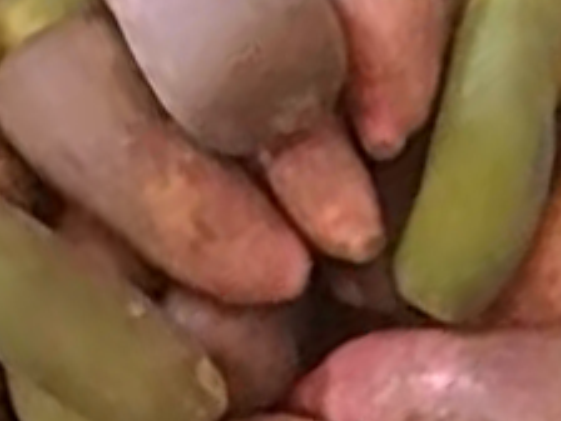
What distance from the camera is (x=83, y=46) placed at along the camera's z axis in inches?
29.26

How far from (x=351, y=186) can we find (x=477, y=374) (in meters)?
0.10

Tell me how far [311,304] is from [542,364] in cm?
12.2

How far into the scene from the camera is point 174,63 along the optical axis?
0.71m

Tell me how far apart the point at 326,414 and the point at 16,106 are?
188 millimetres

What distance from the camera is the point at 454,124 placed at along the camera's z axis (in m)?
0.75

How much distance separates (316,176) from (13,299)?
139 mm

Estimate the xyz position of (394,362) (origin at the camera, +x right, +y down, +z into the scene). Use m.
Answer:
(0.049, 0.066, 0.741)

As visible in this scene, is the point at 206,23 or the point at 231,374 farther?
the point at 231,374

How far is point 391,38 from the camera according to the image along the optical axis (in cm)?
76.2

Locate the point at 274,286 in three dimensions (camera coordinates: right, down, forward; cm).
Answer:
(-0.3, 3.3, 74.5)

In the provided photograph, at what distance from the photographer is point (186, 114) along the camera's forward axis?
0.71m

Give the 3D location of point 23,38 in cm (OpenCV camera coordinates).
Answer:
(-11.5, -7.7, 79.2)

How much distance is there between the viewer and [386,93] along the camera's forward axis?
0.76m

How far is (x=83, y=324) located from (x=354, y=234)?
12.4cm

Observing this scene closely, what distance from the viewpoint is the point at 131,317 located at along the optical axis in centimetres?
71.9

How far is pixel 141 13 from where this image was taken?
2.364 feet

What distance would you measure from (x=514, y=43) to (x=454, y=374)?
0.15 meters

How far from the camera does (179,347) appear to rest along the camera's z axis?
727mm
